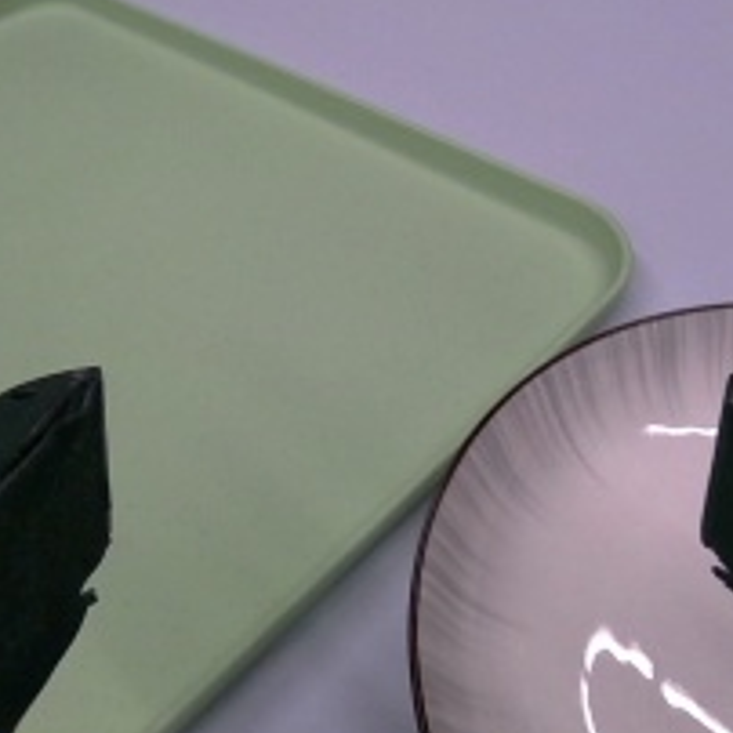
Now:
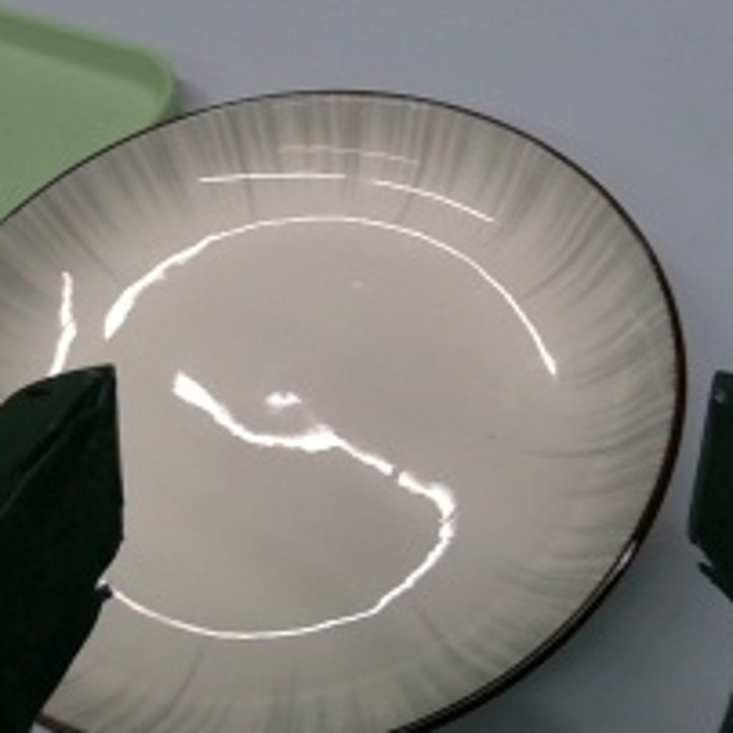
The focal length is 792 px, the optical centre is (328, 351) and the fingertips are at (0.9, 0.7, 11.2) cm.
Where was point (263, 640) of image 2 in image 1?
out of view
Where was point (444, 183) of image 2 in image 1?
out of view
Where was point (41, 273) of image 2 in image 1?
[526, 462]
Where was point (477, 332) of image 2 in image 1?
out of view
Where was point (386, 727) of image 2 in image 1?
out of view
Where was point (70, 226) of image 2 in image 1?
[560, 412]
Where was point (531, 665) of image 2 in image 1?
out of view
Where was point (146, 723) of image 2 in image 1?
out of view
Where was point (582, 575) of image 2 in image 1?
out of view
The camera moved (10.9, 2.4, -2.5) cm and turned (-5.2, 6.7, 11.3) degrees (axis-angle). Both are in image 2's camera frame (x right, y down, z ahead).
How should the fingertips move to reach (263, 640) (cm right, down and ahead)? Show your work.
Same point in image 1: out of view, so can't triangulate
Estimated depth ≈ 16.9 cm
Right of the camera = (x - centre x) × depth / focal length = (263 - 328) × 16.9 / 792 = -1.4 cm
Down from the camera = (y - centre y) × depth / focal length = (640 - 351) × 16.9 / 792 = 6.2 cm
Offset = (right, down, depth) - fingertips = (-1.4, 6.2, 16.9) - (0.9, 0.7, 11.2) = (-2.3, 5.5, 5.7) cm
Would the fingertips close on that exact spot? no
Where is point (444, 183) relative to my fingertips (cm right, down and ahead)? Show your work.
Same point in image 1: out of view, so can't triangulate
Estimated depth ≈ 22.7 cm
Right of the camera = (x - centre x) × depth / focal length = (444 - 328) × 22.7 / 792 = 3.3 cm
Down from the camera = (y - centre y) × depth / focal length = (183 - 351) × 22.7 / 792 = -4.8 cm
Offset = (right, down, depth) - fingertips = (3.3, -4.8, 22.7) - (0.9, 0.7, 11.2) = (2.4, -5.5, 11.5) cm
Would the fingertips close on that exact spot? no
